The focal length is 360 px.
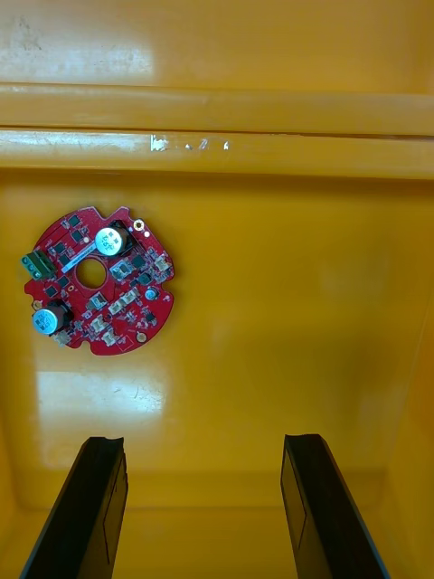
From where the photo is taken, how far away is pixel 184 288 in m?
0.228

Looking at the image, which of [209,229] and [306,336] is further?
[306,336]

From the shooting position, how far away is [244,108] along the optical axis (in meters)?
0.137

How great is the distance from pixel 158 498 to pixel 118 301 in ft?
0.595

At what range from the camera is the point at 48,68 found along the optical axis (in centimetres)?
18.8

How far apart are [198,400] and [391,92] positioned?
0.228 meters

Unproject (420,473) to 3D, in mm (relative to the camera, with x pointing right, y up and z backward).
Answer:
(152, -138, -251)

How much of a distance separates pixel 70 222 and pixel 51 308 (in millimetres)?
52

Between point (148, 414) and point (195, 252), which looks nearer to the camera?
point (195, 252)

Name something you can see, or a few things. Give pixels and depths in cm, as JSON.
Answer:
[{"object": "round red circuit board", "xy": [95, 280], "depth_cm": 21.7}]

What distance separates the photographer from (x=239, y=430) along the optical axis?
26.6 centimetres

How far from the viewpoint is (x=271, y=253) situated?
0.221 m

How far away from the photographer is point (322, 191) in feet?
0.687

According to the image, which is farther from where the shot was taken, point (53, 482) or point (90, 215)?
point (53, 482)

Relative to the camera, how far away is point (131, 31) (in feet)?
0.600

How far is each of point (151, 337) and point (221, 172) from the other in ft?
0.384

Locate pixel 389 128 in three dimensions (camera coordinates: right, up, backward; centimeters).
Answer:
(7.2, 6.1, -14.0)

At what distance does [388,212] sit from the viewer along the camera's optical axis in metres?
0.214
